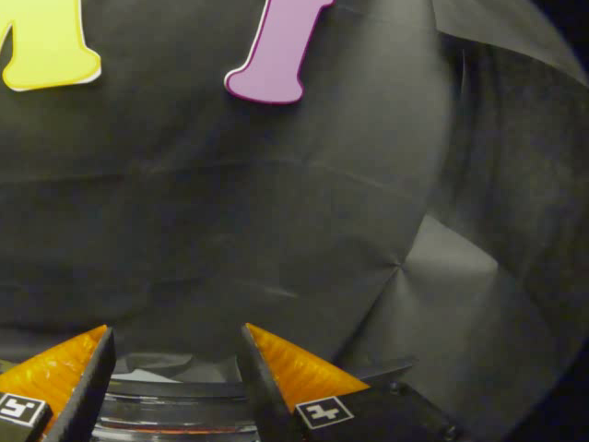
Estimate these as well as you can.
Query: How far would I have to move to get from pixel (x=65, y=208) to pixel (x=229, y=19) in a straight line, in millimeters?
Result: 455 millimeters
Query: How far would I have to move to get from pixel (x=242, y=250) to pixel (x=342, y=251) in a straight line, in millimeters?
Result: 218 millimeters
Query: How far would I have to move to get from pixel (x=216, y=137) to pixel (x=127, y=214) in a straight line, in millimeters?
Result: 228 millimeters
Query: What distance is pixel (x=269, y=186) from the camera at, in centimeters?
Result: 57.3 centimeters
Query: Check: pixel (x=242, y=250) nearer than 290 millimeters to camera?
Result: No
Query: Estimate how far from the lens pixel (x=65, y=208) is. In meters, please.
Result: 0.416 meters
